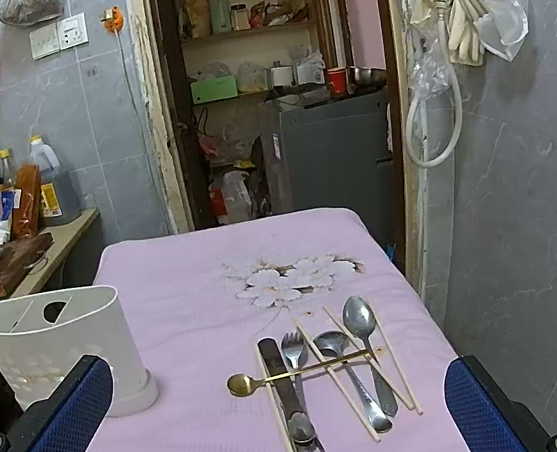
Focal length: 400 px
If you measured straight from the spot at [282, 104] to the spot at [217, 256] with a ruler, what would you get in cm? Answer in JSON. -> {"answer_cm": 106.1}
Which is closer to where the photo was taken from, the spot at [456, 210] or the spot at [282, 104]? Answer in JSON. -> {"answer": "spot at [456, 210]"}
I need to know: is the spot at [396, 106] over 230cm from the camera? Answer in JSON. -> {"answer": false}
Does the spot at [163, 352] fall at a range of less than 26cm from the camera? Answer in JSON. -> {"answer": false}
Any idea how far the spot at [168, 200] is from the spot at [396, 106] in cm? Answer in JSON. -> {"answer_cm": 73.2}
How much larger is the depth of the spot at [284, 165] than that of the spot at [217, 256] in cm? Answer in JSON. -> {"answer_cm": 81.9}
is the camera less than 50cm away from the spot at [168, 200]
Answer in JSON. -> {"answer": false}
